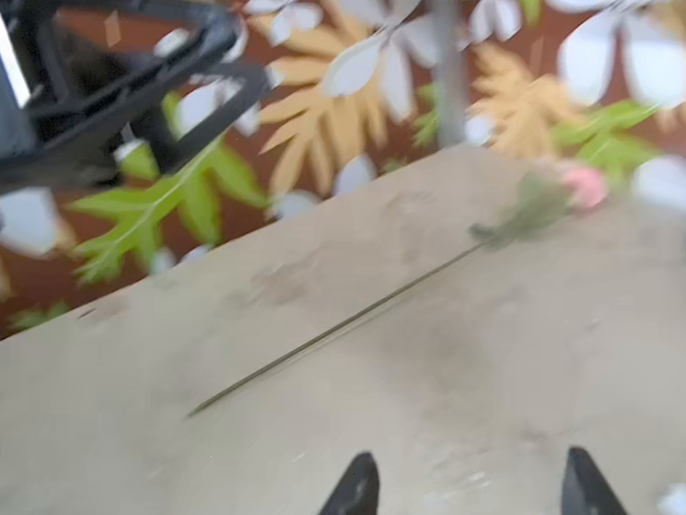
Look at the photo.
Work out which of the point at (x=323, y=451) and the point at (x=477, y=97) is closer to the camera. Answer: the point at (x=323, y=451)
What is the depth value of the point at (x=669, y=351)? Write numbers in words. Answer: fourteen inches
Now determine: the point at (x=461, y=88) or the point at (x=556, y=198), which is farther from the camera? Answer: the point at (x=461, y=88)
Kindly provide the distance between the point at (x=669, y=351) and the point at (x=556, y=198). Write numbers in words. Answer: eleven inches
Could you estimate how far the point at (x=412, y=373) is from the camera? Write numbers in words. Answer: seventeen inches
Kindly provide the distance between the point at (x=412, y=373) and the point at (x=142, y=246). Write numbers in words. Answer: seventeen inches
